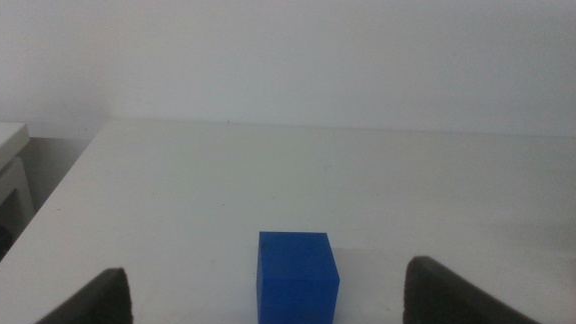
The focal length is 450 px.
I need to line up with the blue cube. How far sideways? I need it in cm. -> 2.2 cm right
How far ahead along the tool axis is the blue cube from the TCP? I need it in cm. -> 14.6 cm
